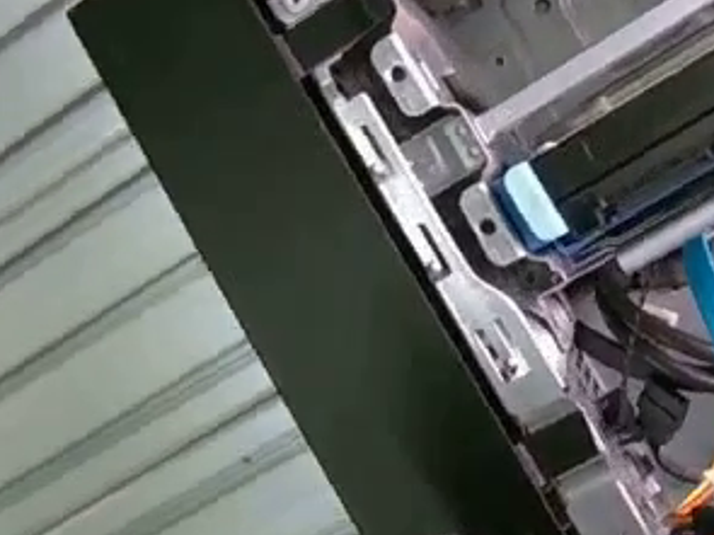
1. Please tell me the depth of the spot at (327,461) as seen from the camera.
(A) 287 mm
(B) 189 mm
B
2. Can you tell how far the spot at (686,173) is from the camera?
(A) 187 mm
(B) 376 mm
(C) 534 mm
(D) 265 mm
A
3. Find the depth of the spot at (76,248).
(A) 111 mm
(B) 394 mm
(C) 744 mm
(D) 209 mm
B
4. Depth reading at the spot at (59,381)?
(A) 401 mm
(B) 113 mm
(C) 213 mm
A
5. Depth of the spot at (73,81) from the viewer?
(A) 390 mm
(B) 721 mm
A
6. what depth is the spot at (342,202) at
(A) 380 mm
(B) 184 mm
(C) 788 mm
B
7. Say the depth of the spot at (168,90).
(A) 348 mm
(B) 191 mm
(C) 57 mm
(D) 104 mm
B
